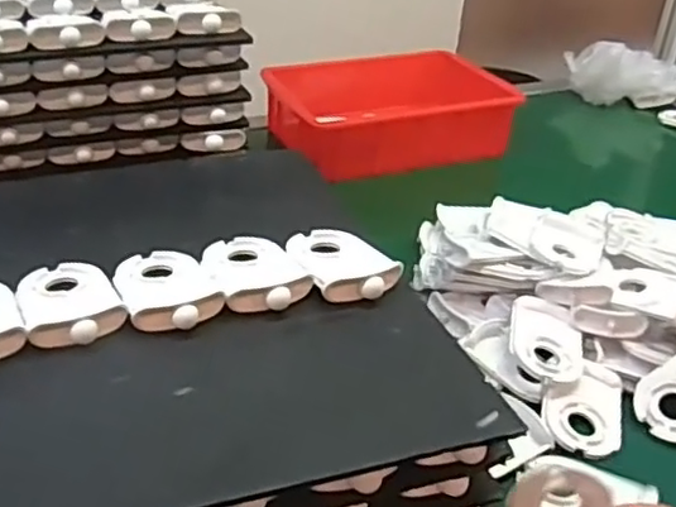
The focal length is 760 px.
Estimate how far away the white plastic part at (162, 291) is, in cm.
49.3
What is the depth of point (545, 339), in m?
0.622
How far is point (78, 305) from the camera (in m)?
0.466
